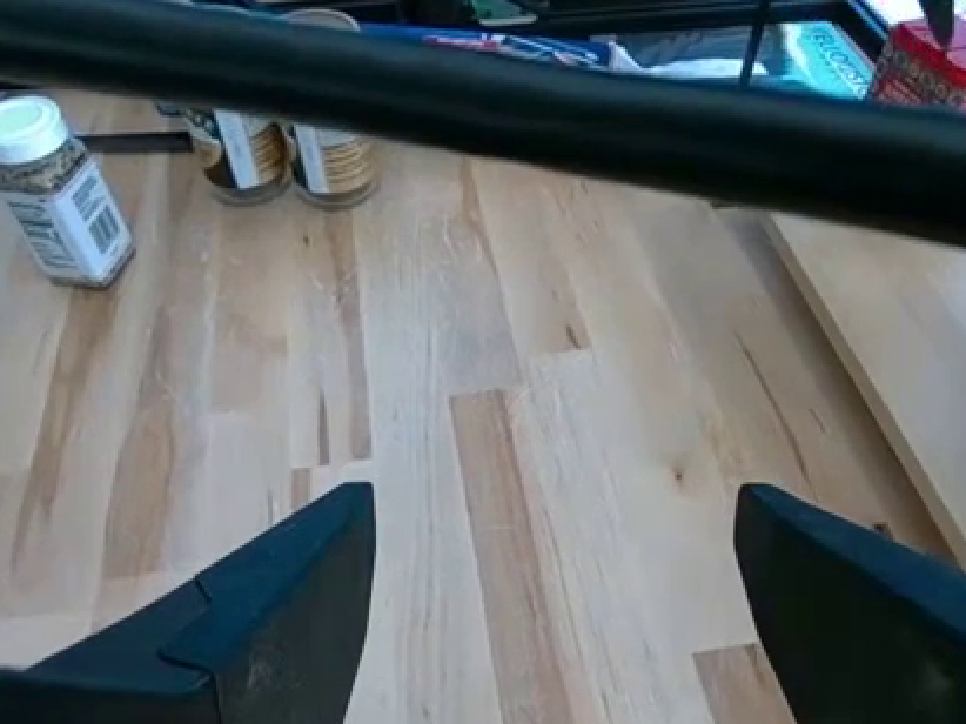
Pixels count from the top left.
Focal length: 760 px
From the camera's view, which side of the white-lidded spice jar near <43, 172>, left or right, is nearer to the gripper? right
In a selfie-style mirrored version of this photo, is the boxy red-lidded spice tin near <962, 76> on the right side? no
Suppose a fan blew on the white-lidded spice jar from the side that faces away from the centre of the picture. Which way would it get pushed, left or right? right
